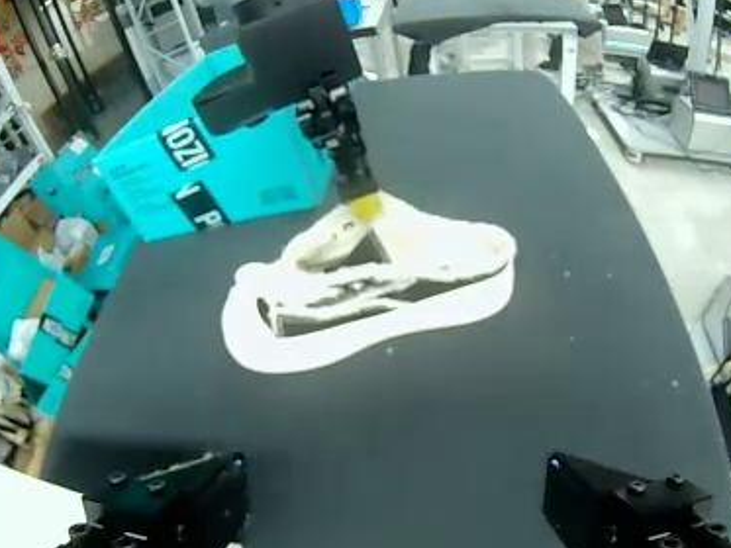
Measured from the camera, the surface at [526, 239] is 40.2 cm away.
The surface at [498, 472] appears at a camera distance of 25.8 cm.
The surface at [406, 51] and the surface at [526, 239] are 131.2 cm apart.
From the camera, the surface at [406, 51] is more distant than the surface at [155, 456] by 110.2 cm.
